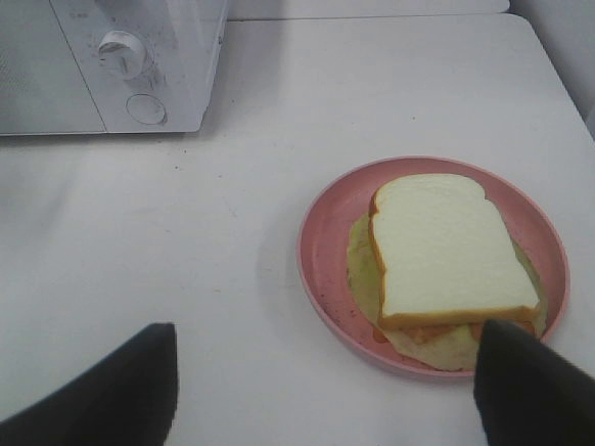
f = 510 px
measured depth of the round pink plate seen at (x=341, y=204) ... 457 millimetres
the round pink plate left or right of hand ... Right
